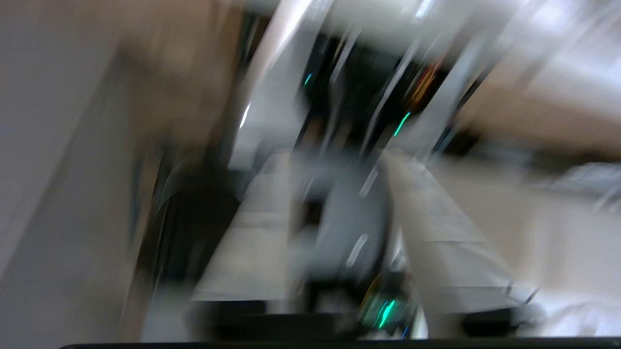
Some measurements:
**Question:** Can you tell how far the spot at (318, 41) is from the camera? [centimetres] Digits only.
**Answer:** 63.3

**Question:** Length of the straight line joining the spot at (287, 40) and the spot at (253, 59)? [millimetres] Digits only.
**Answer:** 82

